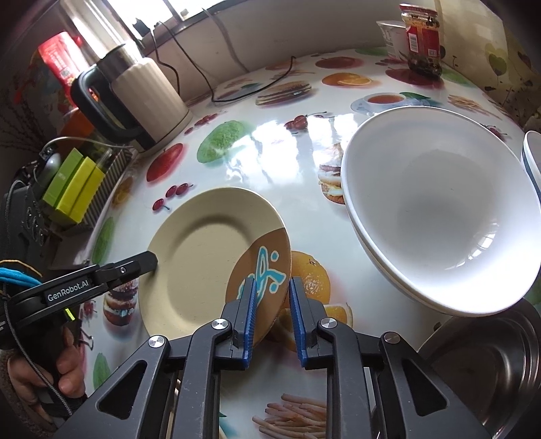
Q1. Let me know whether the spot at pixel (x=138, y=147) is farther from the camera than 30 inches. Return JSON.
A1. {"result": false}

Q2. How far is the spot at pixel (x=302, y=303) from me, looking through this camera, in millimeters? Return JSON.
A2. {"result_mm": 94}

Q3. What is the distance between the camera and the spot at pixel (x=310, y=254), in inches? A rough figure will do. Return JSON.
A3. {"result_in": 6}

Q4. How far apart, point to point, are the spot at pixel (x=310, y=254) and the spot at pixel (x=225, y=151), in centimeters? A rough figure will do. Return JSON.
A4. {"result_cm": 17}

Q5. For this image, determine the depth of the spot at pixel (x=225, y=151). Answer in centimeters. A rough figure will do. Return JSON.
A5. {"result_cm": 24}

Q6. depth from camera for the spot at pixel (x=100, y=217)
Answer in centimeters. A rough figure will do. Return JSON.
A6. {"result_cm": 35}

